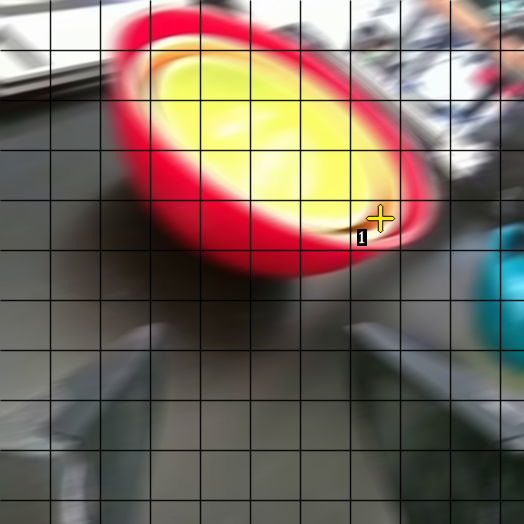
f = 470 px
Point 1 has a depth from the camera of 360 millimetres.
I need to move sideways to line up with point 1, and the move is 119 millimetres to the right.
